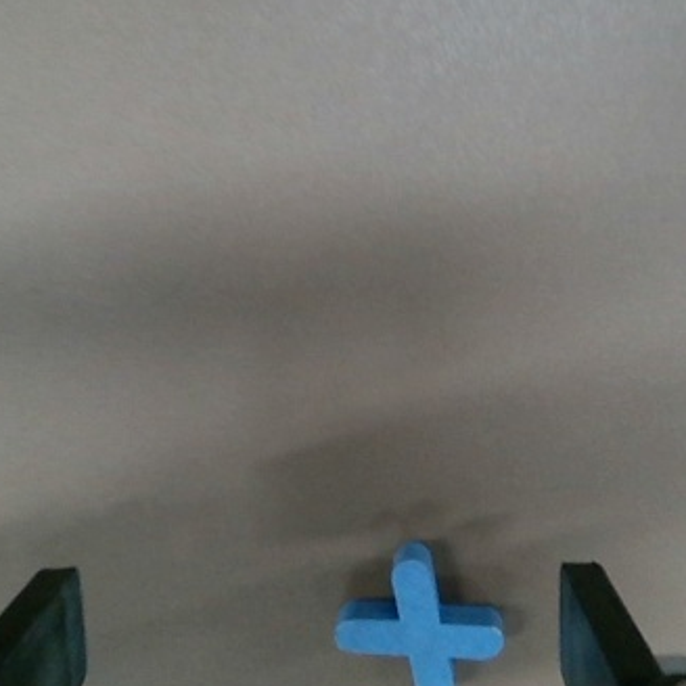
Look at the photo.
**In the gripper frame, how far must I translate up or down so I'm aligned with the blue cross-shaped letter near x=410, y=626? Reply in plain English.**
To line the gripper up with the blue cross-shaped letter near x=410, y=626 in its own frame, it must move 0.7 in down.

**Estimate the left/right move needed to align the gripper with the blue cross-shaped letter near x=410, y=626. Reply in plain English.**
The lateral shift required before the jaws line up with the blue cross-shaped letter near x=410, y=626 is 0.7 in to the right.

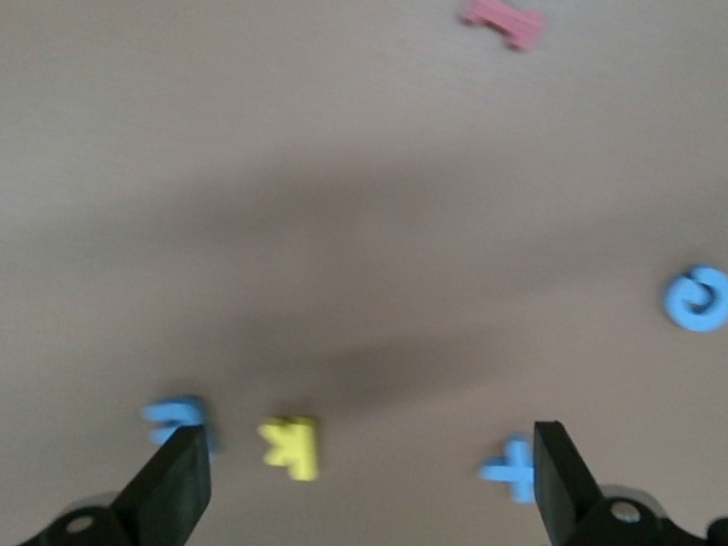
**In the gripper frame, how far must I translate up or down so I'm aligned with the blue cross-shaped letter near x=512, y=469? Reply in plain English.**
To line the gripper up with the blue cross-shaped letter near x=512, y=469 in its own frame, it must move 3.1 in down.

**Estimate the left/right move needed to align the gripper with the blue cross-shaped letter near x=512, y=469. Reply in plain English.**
The lateral shift required before the jaws line up with the blue cross-shaped letter near x=512, y=469 is 2.6 in to the right.

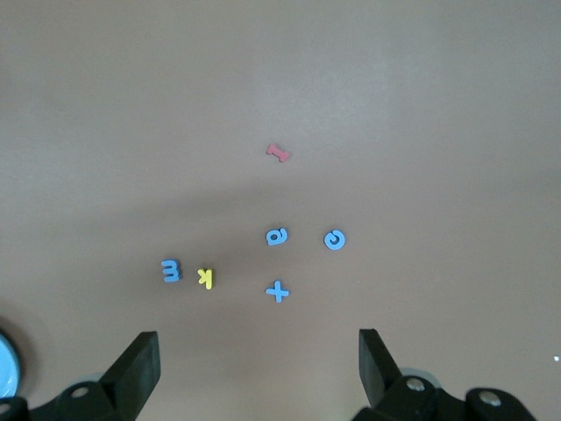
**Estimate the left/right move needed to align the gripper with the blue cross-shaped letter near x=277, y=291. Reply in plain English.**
The lateral shift required before the jaws line up with the blue cross-shaped letter near x=277, y=291 is 0.2 in to the right.

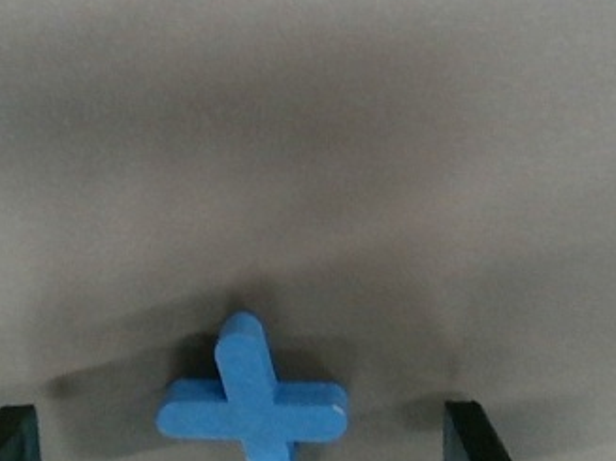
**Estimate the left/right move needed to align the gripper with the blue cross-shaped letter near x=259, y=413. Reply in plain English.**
The lateral shift required before the jaws line up with the blue cross-shaped letter near x=259, y=413 is 0.2 in to the right.

